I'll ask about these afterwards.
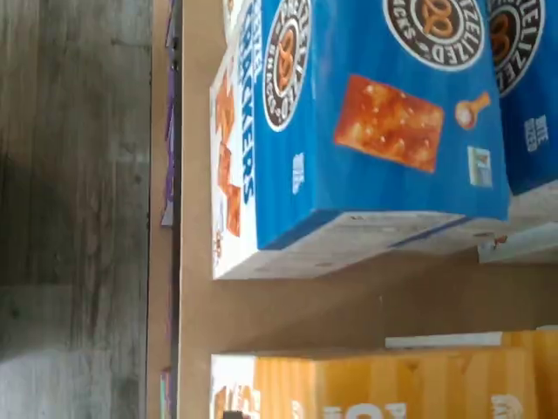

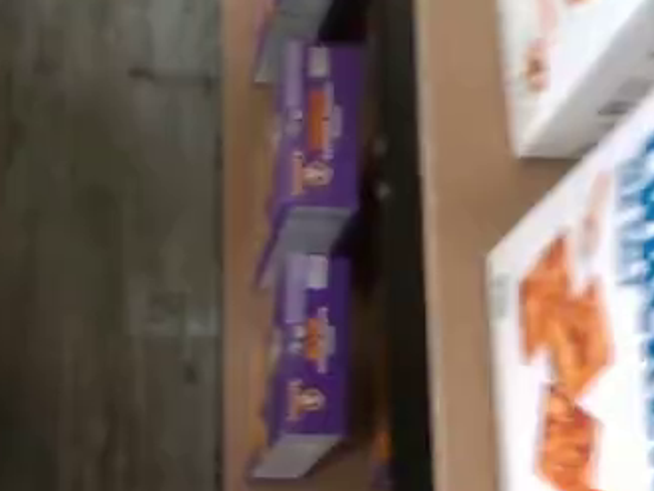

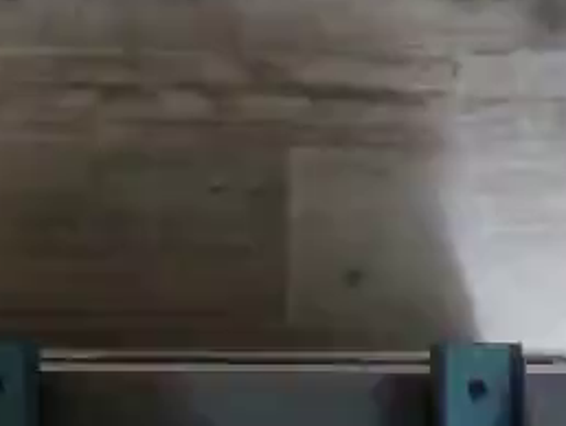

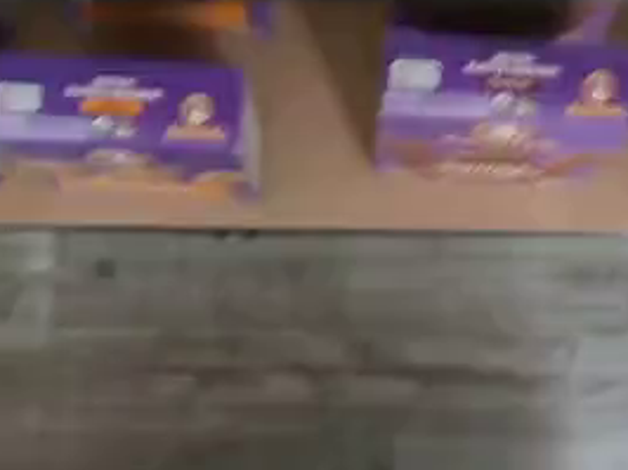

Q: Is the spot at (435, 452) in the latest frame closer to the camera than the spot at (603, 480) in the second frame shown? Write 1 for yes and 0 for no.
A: 0
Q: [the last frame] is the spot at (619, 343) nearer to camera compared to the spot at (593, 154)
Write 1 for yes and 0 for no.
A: 0
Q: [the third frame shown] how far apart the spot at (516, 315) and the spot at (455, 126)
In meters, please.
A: Around 0.149 meters.
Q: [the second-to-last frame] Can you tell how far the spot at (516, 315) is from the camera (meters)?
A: Around 1.024 meters.
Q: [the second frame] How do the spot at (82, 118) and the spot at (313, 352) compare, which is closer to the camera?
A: The spot at (313, 352).
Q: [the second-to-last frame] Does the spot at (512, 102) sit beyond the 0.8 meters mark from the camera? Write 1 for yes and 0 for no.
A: 1
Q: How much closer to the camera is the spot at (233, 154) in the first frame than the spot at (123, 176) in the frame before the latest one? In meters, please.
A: 0.715 meters.
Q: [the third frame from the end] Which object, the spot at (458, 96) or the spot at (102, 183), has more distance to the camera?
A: The spot at (102, 183).
